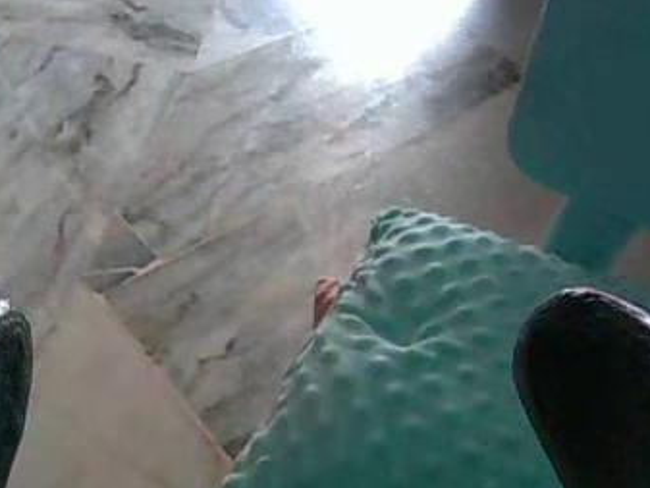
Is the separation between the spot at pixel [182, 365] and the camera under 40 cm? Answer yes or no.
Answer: No
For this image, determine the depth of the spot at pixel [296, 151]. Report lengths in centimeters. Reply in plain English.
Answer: The range from the camera to the spot at pixel [296, 151] is 122.0 cm.
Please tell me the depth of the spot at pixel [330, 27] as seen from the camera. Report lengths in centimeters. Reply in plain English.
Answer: Looking through the camera, the spot at pixel [330, 27] is about 145.7 cm away.
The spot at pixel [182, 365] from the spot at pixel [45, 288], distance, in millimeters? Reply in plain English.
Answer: The vector from the spot at pixel [182, 365] to the spot at pixel [45, 288] has a length of 208 mm.
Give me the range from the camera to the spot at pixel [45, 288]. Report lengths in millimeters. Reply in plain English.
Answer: In camera coordinates, the spot at pixel [45, 288] has a depth of 970 mm.
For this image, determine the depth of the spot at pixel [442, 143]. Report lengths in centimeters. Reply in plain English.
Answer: The distance between the lens and the spot at pixel [442, 143] is 128.7 cm.
